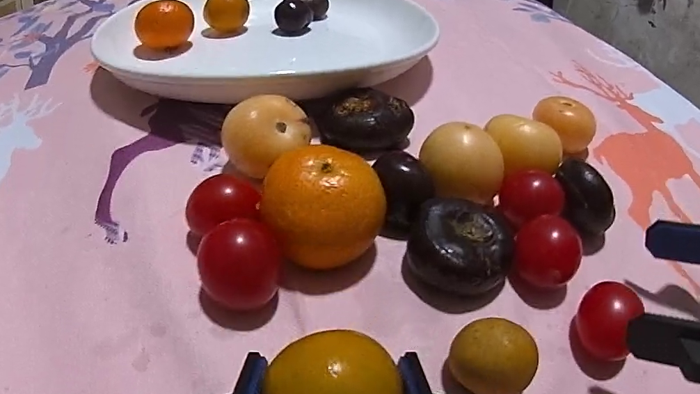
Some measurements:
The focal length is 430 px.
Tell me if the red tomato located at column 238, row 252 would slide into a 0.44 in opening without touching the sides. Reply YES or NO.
NO

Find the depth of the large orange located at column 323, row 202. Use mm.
140 mm

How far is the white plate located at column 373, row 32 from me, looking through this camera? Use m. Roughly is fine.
0.32 m

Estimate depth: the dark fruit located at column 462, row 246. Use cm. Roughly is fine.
15 cm

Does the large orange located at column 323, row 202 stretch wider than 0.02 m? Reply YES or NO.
YES

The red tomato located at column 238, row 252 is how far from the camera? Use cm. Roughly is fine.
13 cm

